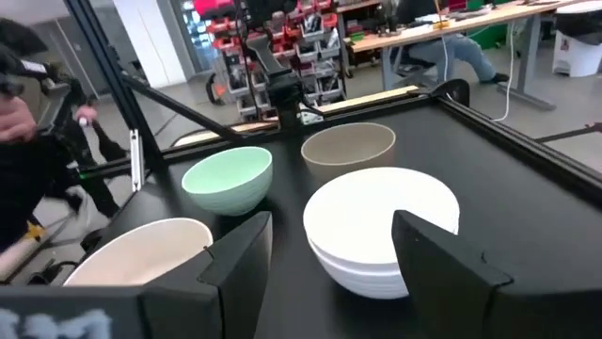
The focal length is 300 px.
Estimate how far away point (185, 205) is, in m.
0.578
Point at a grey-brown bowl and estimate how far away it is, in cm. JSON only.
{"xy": [352, 147], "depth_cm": 55.8}
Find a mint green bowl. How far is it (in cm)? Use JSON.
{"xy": [237, 186], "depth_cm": 44.4}
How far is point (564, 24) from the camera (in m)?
2.595
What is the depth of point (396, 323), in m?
0.297
